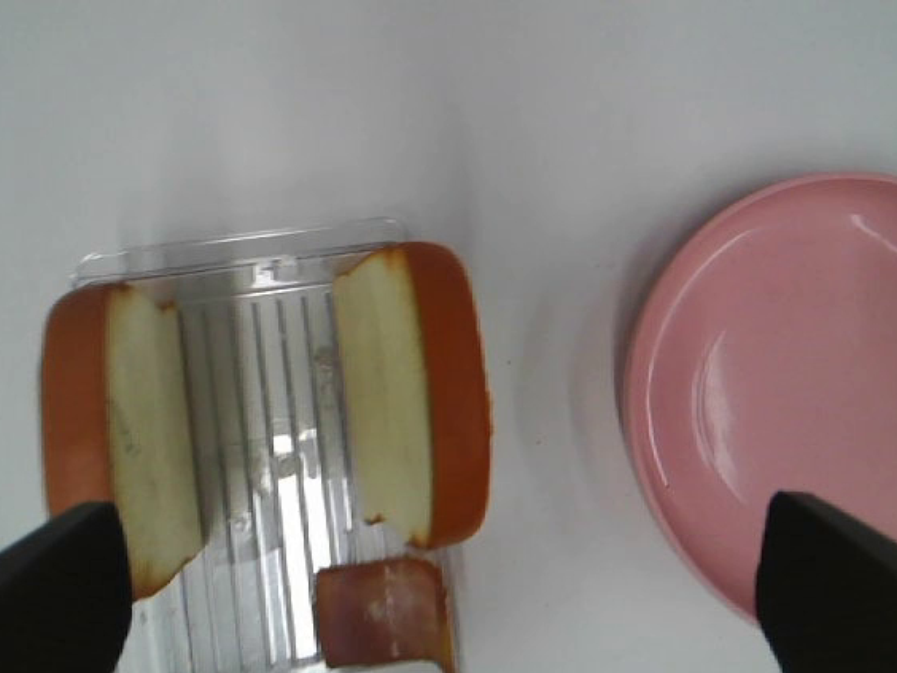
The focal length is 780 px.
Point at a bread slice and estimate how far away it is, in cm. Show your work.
Location: (417, 398)
Edge pixels: (397, 247), (435, 547)
Apparent span = sqrt((435 - 397)**2 + (547 - 247)**2) = 302 px
Actual span ~ 9.4 cm
Distance from the camera = focal length * actual span / apparent span = 780 * 9.4 / 302 = 24.3 cm
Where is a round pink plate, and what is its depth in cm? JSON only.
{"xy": [791, 365], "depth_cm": 37.2}
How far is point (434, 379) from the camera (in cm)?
22.8
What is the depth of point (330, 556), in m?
0.357
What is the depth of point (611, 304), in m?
0.375
